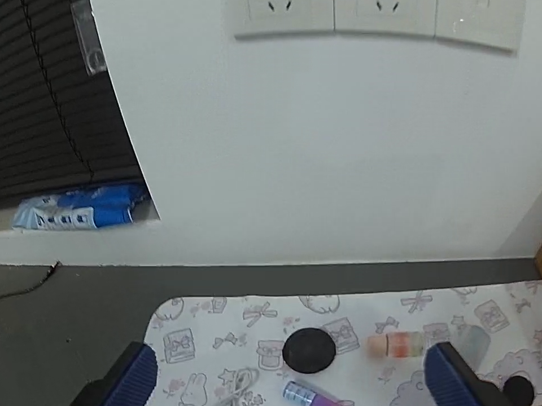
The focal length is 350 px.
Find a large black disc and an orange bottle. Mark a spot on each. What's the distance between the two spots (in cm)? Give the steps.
Large black disc: pixel (309, 349), depth ≈ 34.5 cm
Orange bottle: pixel (396, 344), depth ≈ 33.0 cm
Gap across the image ≈ 8.8 cm
Depth gap = 34.5 - 33.0 = 1.5 cm
Total distance = √(gap across the image² + depth gap²) = √(8.8² + 1.5²) = 8.9 cm
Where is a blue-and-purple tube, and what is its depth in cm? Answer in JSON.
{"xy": [318, 397], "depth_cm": 30.6}
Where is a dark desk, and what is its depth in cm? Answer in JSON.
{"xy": [18, 326], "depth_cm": 39.5}
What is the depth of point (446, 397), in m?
0.090
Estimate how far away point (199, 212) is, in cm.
38.7
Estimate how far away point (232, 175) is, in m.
0.349
